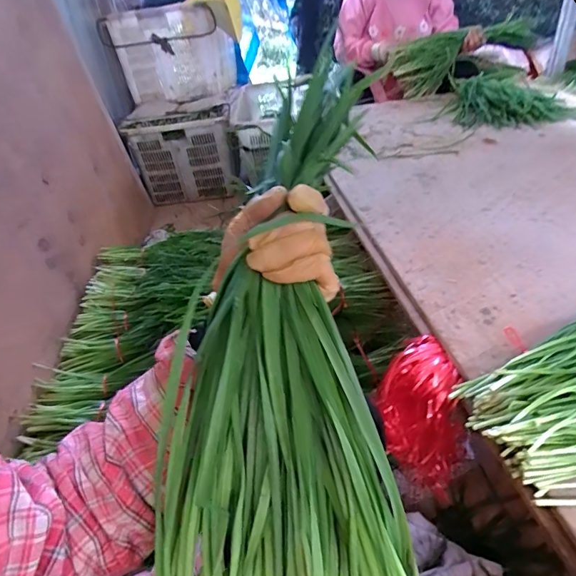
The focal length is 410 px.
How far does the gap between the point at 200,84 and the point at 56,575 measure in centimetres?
182.8

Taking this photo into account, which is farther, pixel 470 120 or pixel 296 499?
pixel 470 120

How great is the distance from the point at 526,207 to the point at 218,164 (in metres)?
1.24

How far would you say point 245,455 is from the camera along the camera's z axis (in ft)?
0.82

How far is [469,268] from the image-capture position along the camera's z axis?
26.51 inches

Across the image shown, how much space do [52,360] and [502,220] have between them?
36.41 inches

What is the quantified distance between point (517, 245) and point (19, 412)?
0.89 m

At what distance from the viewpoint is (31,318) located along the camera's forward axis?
80.8 cm

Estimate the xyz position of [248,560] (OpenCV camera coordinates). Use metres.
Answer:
(-0.023, 0.157, 0.236)

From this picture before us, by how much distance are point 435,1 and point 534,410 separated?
167.7 centimetres

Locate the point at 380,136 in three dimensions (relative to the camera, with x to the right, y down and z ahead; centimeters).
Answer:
(27.3, -44.4, 120.3)

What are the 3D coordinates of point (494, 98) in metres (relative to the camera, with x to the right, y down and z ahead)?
(0.630, -0.577, 1.253)

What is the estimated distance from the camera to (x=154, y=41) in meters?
1.70

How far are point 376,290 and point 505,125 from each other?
2.247ft

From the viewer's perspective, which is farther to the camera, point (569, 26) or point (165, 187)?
point (569, 26)

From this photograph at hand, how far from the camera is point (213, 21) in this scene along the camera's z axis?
1.62 m

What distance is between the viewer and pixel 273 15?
7.974ft

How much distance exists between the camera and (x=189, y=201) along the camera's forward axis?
1.84 m

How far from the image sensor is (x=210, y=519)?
0.773 ft

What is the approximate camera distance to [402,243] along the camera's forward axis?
748 mm

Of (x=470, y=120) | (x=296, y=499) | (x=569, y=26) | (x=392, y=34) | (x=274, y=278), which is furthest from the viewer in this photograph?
(x=569, y=26)

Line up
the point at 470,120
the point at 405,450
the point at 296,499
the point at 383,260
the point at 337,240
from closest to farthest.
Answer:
the point at 296,499
the point at 405,450
the point at 383,260
the point at 337,240
the point at 470,120

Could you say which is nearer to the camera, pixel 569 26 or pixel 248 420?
pixel 248 420
